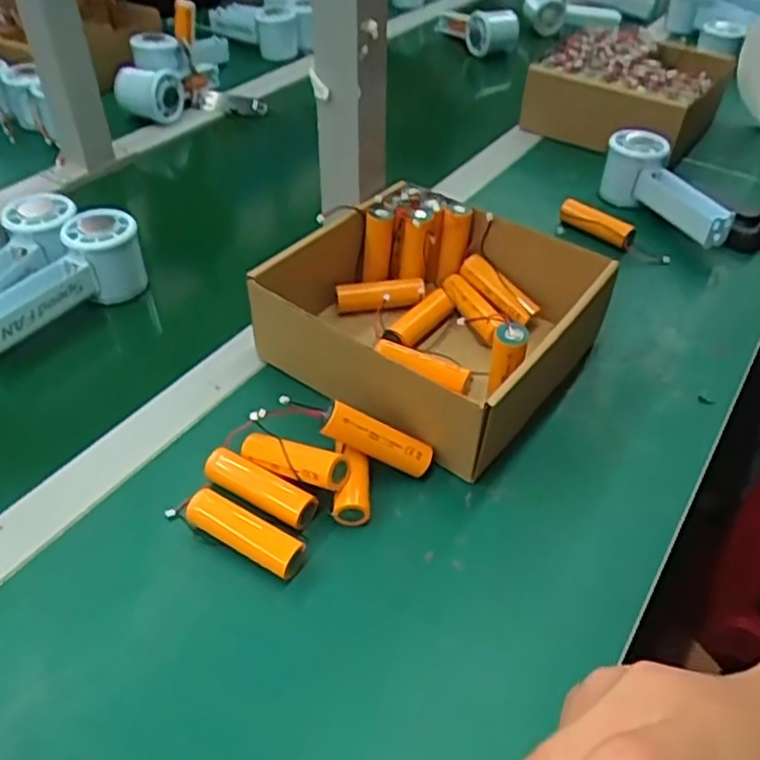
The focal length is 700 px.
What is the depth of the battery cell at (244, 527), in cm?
40.0
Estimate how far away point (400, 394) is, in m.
0.468
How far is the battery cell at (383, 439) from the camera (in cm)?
42.9
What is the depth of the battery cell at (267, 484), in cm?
42.2
